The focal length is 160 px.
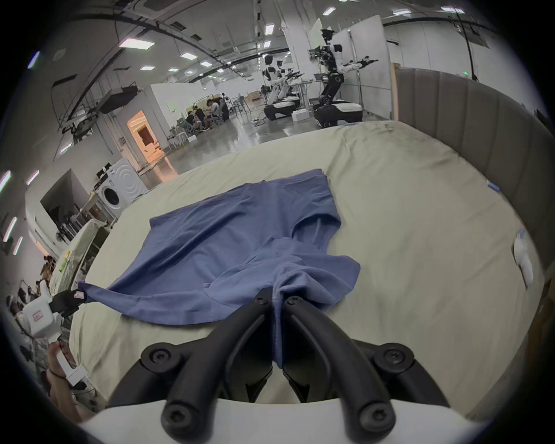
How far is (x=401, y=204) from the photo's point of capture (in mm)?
301

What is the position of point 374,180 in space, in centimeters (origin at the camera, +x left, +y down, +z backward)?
(-25.9, -11.2, -37.9)

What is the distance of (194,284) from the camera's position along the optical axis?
28.2 centimetres

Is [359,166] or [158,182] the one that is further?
[158,182]

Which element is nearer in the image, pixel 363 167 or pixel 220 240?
pixel 220 240

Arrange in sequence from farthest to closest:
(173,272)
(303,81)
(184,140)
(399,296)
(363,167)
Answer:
(184,140), (303,81), (363,167), (173,272), (399,296)

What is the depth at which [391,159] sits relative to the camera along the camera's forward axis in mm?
429

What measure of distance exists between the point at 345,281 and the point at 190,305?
0.818ft

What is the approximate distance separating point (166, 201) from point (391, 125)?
1.207m

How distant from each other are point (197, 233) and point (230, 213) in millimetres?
102

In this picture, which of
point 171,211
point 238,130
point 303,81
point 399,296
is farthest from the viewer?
point 238,130

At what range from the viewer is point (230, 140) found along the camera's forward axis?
9.948 ft

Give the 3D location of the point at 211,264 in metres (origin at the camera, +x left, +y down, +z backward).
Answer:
(0.132, 0.084, -0.309)

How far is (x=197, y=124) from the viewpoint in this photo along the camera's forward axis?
17.246 feet

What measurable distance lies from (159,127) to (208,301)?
7830 mm

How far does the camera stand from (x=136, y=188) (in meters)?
2.086

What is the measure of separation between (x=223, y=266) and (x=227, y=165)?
559mm

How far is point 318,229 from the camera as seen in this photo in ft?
1.007

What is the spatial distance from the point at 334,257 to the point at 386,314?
4.82 inches

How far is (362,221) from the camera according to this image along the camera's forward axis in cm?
30.4

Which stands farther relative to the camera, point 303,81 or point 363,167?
point 303,81

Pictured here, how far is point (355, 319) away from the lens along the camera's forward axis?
190mm

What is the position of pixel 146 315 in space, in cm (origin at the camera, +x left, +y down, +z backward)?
(28.5, 20.3, -24.6)
